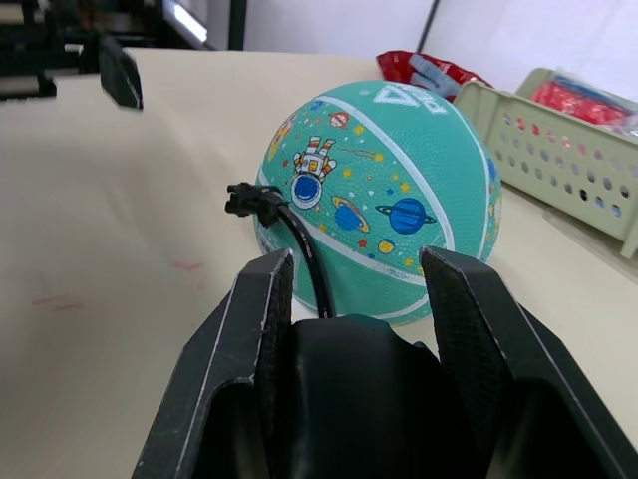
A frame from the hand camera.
point (x=493, y=459) depth (from camera) - 61 millimetres
point (x=191, y=261) camera distance - 313 millimetres
farthest of point (x=534, y=203) and point (x=254, y=193) - Point (x=534, y=203)
viewer distance to point (x=309, y=230) - 214 millimetres
point (x=377, y=445) depth (from camera) - 62 millimetres
range to point (x=541, y=95) - 629 millimetres
